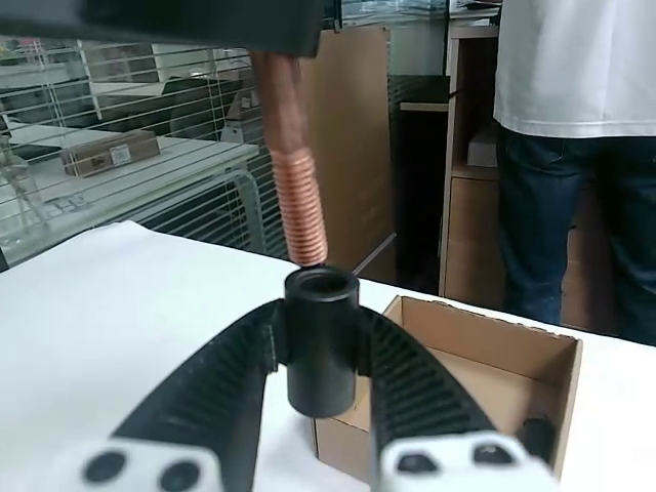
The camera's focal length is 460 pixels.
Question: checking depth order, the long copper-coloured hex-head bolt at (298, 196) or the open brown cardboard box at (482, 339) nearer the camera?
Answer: Looks like the long copper-coloured hex-head bolt.

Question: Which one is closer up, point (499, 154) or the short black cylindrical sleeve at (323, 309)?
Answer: That's the short black cylindrical sleeve at (323, 309).

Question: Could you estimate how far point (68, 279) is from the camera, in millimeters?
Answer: Point (68, 279) sits about 612 millimeters away.

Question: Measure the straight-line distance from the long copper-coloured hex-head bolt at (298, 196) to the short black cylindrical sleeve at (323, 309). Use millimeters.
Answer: Estimated: 30 millimeters.

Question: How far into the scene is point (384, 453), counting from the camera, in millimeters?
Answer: Looks like 77 millimeters.

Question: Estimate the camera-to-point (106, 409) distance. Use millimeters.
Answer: 399 millimeters, roughly.

